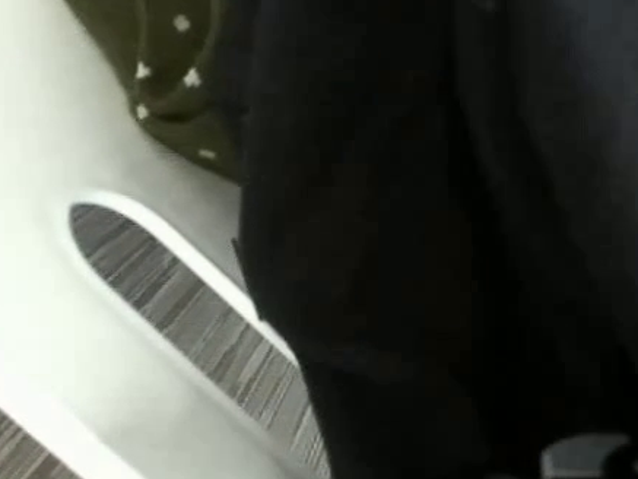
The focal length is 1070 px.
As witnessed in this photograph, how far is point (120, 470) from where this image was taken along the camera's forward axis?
0.166 meters

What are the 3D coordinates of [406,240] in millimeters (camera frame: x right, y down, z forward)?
(13, 0, 156)

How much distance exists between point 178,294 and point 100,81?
1.575ft

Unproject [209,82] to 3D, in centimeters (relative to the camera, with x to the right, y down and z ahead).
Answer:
(-2.1, -3.1, 22.1)

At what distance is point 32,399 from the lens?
16.6 centimetres

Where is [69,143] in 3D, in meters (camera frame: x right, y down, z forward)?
(-0.047, -0.018, 0.218)

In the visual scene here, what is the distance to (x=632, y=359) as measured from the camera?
135 mm

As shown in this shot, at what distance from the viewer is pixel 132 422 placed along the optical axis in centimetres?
17.4

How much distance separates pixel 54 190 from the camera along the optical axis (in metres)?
0.205

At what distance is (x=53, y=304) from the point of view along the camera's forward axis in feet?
0.598

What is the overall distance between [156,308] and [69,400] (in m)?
0.516

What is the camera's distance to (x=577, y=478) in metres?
0.129

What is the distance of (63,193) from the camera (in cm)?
20.6

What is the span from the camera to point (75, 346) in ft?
0.585
